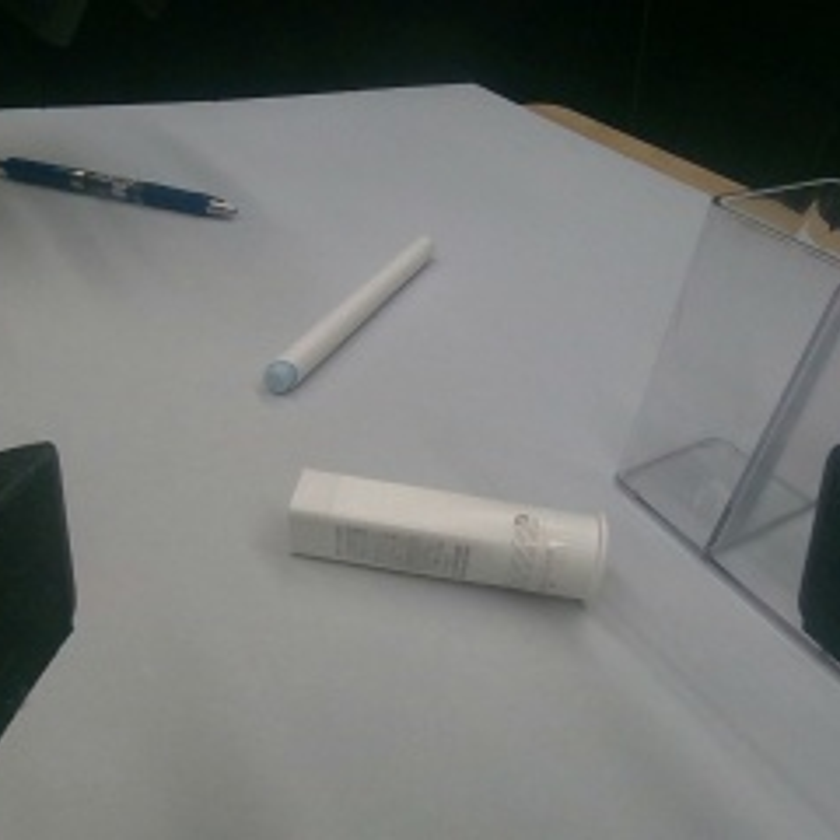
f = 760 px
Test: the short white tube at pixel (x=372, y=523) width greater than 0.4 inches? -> yes
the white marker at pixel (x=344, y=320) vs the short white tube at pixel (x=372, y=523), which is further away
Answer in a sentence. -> As for the white marker at pixel (x=344, y=320) and the short white tube at pixel (x=372, y=523), the farther away is the white marker.
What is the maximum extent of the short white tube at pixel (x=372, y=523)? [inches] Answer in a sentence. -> The longest side of the short white tube at pixel (x=372, y=523) is approximately 3.4 inches.
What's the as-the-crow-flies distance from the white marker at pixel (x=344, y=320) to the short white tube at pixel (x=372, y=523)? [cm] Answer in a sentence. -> The white marker at pixel (x=344, y=320) and the short white tube at pixel (x=372, y=523) sit about 12.9 centimeters from each other.
